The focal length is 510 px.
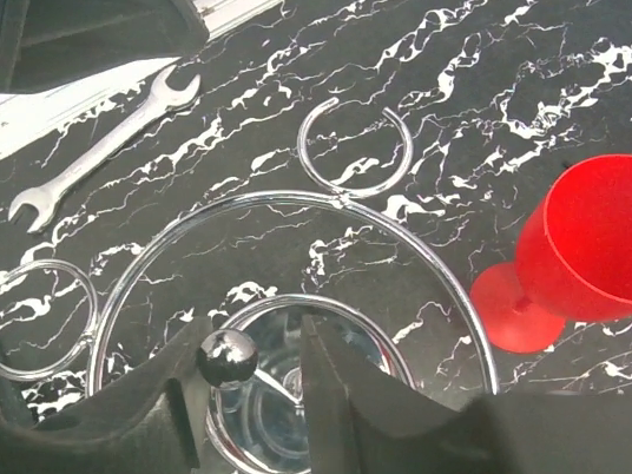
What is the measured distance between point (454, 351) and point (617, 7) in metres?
0.379

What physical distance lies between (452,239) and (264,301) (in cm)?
16.7

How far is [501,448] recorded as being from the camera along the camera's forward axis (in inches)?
1.47

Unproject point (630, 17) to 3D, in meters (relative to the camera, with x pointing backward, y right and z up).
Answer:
(-0.529, 0.298, 0.210)

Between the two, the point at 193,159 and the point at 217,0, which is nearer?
the point at 193,159

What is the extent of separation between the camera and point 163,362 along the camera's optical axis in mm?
104

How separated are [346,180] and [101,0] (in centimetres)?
33.1

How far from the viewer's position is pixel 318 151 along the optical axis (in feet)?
1.569

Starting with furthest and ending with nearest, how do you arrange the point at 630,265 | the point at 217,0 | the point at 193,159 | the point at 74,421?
1. the point at 217,0
2. the point at 193,159
3. the point at 630,265
4. the point at 74,421

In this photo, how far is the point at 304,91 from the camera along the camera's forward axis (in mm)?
502

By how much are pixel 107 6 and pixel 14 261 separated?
0.370 m

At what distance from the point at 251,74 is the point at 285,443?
0.345 meters

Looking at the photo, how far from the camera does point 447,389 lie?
40.4cm

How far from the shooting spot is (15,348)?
412 millimetres

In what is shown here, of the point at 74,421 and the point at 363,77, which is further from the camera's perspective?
the point at 363,77

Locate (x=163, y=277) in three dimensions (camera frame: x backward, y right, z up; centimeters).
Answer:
(-43.5, -13.4, -3.6)

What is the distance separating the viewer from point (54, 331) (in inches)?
16.46

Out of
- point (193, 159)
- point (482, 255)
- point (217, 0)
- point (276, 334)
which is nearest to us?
point (276, 334)

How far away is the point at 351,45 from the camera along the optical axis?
52.0 centimetres

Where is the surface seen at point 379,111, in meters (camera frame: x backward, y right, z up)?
(-0.493, 0.057, 0.117)

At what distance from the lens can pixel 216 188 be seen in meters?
0.466

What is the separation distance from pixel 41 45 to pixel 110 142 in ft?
1.159

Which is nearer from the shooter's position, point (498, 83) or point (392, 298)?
point (392, 298)
